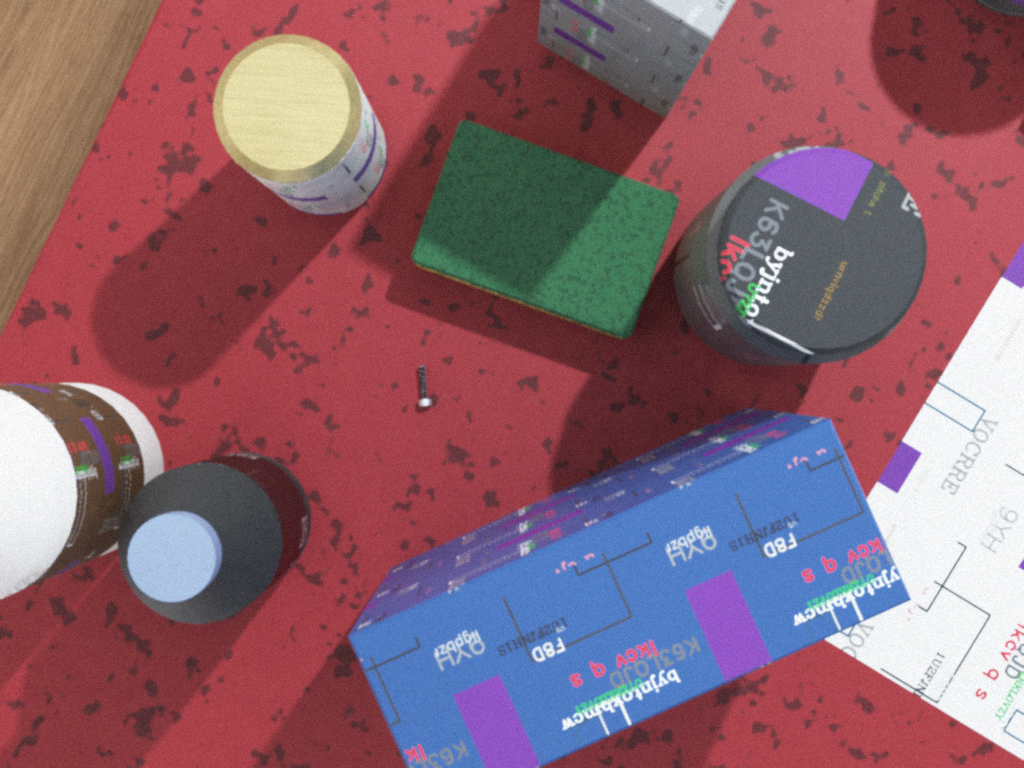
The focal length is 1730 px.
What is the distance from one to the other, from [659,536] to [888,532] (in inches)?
9.15

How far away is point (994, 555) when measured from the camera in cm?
74.8

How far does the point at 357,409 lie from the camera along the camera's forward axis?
0.748 meters

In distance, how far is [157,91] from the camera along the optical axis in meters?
0.748

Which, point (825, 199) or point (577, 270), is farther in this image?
point (577, 270)

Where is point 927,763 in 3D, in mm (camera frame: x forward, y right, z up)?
(749, 180, -164)

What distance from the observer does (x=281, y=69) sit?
61.4 cm

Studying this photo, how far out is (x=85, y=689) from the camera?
0.749 metres

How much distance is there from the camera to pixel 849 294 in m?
0.601

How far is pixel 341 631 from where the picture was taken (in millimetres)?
749

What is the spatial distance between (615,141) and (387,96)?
10.0 centimetres

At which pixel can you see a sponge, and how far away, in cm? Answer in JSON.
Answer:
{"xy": [544, 230], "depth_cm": 71.9}

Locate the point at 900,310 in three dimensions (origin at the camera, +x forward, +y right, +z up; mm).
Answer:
(601, 135, 25)

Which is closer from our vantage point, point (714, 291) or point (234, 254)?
point (714, 291)

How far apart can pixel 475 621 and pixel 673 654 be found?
0.208 ft

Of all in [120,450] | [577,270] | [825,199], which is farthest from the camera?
[577,270]

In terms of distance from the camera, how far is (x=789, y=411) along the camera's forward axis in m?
0.748

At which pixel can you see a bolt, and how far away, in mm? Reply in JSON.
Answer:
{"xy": [424, 389], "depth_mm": 744}

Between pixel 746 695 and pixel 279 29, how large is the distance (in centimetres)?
35.1
